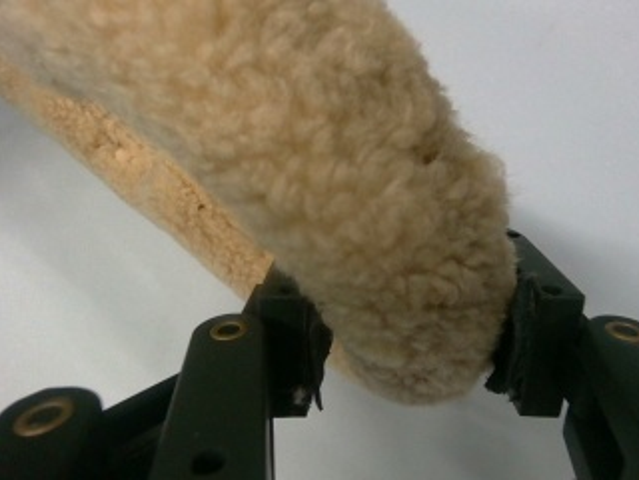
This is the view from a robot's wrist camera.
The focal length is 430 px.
The actual distance between the fleece cushion seen at x=334, y=169 and pixel x=110, y=361 is close to 6.0 inches.
From the camera's viewpoint, the closer of the fleece cushion seen at x=334, y=169 and pixel x=110, y=361 is the fleece cushion seen at x=334, y=169.
The range from the camera to pixel x=94, y=319 is 7.5 inches.
Between pixel x=606, y=135 and pixel x=518, y=69, the one lying at greater depth is pixel x=518, y=69.
The direct distance between pixel x=10, y=237 and pixel x=94, y=319 works out to 2.9 inches.
The depth at pixel x=536, y=167 is 6.9 inches.
The depth at pixel x=10, y=237 is 8.7 inches.
